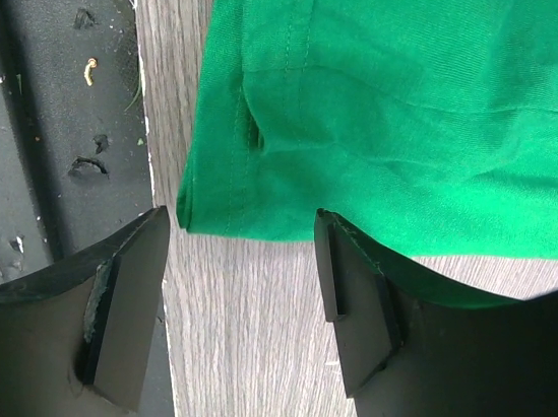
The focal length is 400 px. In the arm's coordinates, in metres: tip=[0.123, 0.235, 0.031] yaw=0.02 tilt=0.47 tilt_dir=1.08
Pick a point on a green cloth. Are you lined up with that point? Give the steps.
Green cloth: at (387, 84)
Going straight down, the gripper lands at: (241, 216)
Offset right in the image ≈ 0.045 m
Offset up in the image ≈ 0.052 m
Image right, in the arm's axes = (cos(yaw), sin(yaw)) = (cos(0.02), sin(0.02)) = (1.000, 0.020)
Image up, in the arm's axes = (-sin(yaw), cos(yaw)) = (-0.020, 1.000)
Move = offset right × image right + offset up × image up = 0.045 × (1.000, 0.020) + 0.052 × (-0.020, 1.000) = (0.044, 0.053) m
Target = tip + move = (0.123, 0.235) + (0.044, 0.053) = (0.167, 0.288) m
Length of the move = √(0.044² + 0.053²) = 0.069 m
Lined up (within 0.02 m)? 0.069 ≥ 0.02, so no
